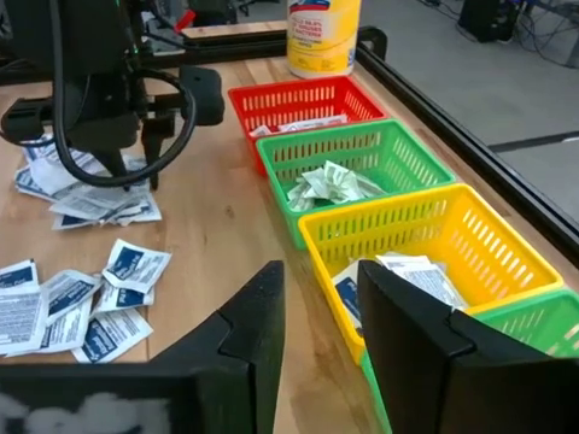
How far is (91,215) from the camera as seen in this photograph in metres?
0.364

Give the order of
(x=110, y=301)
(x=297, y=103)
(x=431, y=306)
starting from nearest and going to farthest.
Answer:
(x=431, y=306)
(x=110, y=301)
(x=297, y=103)

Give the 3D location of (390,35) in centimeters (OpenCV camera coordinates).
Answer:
(85.7, -154.2, 329.2)

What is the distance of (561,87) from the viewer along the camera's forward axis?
2.592 metres

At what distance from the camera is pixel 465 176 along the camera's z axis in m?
0.433

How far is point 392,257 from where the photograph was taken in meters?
0.317

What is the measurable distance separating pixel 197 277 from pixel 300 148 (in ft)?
0.531

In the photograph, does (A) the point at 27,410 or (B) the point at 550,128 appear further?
(B) the point at 550,128

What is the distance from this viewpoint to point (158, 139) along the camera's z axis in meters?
0.362

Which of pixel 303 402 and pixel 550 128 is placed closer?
pixel 303 402

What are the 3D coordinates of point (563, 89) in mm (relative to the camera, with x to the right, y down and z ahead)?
(1834, -850, 2562)

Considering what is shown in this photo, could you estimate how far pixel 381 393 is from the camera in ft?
0.316

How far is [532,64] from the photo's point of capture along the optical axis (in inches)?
112.57

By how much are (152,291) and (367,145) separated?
0.839 feet

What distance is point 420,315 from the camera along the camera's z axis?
0.247ft

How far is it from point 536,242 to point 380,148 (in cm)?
17.5

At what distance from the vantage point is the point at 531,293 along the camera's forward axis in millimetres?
248

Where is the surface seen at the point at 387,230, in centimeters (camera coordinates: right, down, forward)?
(8.4, 1.2, 33.3)

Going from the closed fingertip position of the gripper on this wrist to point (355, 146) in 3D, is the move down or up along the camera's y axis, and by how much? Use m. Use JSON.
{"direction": "up", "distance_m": 0.092}

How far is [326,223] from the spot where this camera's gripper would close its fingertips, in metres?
0.197

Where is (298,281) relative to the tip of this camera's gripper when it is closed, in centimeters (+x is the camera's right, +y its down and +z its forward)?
(-0.4, 3.5, 21.6)

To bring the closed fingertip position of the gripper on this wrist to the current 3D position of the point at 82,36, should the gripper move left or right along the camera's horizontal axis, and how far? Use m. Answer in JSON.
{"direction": "left", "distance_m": 0.136}

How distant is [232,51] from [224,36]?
6.6 cm

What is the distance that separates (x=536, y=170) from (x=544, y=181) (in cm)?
8.1

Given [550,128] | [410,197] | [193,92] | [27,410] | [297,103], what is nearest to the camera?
[27,410]

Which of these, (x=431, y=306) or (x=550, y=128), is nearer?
(x=431, y=306)

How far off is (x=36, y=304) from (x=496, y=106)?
2.674 metres
